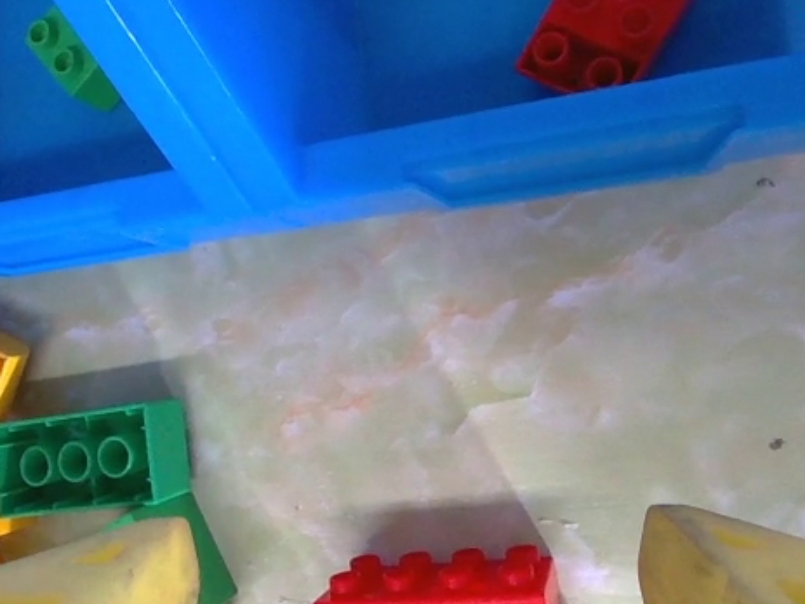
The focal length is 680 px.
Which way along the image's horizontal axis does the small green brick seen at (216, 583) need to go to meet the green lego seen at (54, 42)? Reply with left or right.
left
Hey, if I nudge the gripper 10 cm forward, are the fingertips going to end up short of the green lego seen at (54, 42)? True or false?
True.
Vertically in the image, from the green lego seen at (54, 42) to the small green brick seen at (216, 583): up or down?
down
